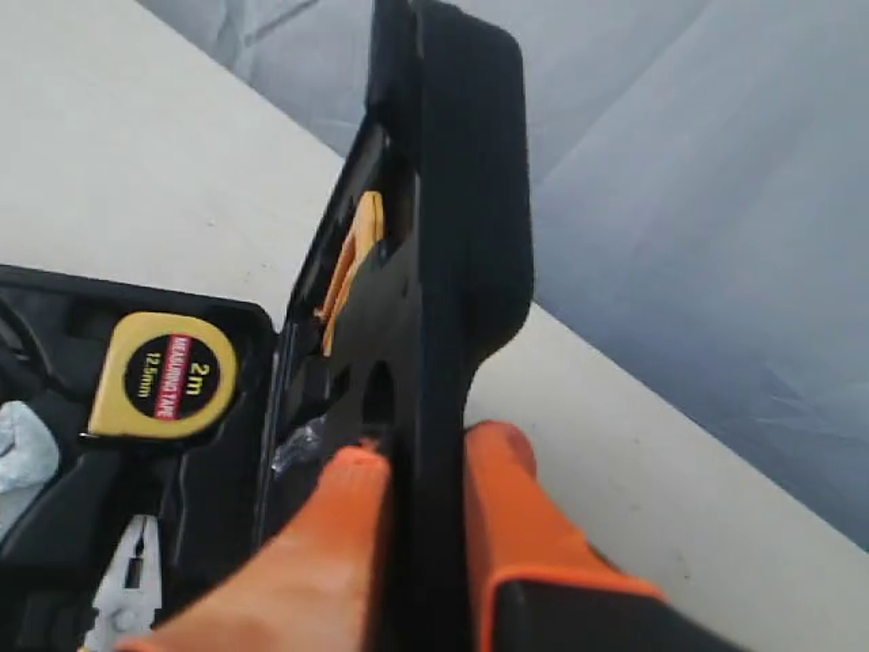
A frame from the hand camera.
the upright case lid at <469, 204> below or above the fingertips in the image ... Above.
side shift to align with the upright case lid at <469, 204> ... Right: 7 millimeters.
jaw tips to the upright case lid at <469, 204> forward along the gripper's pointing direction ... 14 millimeters.
